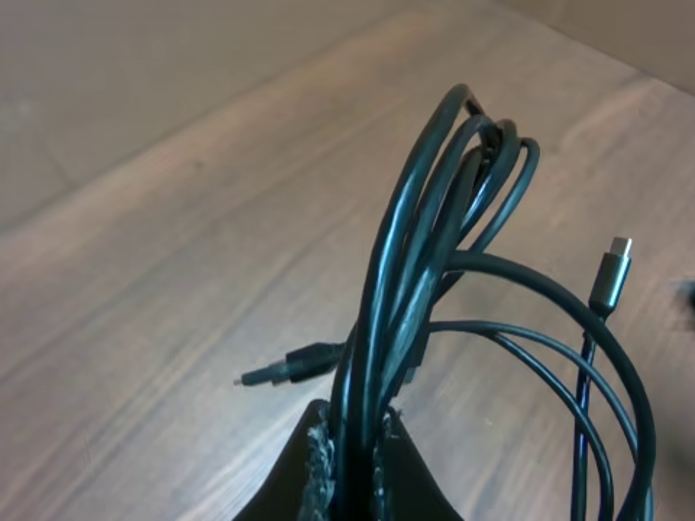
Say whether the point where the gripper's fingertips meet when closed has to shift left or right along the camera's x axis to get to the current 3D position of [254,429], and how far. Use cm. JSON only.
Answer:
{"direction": "left", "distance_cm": 8.5}

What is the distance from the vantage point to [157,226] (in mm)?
543

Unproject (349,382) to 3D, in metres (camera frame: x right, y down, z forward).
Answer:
(0.000, 0.024, 0.091)

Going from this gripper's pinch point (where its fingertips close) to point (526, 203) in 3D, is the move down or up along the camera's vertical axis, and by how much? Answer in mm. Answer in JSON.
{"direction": "up", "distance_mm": 104}

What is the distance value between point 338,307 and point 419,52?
0.472 metres

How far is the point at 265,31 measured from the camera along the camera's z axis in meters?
0.642

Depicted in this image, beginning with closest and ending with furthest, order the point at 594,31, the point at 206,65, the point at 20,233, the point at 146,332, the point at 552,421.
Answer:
the point at 552,421 < the point at 146,332 < the point at 20,233 < the point at 206,65 < the point at 594,31

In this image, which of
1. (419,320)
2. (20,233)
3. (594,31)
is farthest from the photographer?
(594,31)

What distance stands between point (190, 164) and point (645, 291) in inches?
21.86

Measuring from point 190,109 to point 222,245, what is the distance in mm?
220

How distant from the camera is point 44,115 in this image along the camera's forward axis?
1.642ft

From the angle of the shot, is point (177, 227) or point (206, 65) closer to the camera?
point (177, 227)

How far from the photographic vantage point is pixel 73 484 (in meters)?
0.393

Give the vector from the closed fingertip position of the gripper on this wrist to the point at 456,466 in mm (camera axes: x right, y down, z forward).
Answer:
(93, 145, 308)

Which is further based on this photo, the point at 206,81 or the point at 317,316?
the point at 206,81

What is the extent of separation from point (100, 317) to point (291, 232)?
0.703ft

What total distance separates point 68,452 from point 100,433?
0.028 metres

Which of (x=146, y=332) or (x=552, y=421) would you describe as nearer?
(x=552, y=421)

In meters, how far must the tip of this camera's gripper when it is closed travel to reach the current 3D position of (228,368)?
0.379

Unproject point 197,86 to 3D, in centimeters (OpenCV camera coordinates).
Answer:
(-19.4, -22.6, 61.5)

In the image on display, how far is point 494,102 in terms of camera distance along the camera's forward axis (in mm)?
678

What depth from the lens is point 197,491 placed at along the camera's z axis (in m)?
0.390

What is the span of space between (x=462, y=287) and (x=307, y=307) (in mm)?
166

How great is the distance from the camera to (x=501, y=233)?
544 mm

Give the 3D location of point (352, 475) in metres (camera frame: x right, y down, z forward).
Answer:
(0.001, 0.040, 0.086)

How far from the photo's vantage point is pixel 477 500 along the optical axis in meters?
0.389

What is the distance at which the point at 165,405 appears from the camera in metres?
0.429
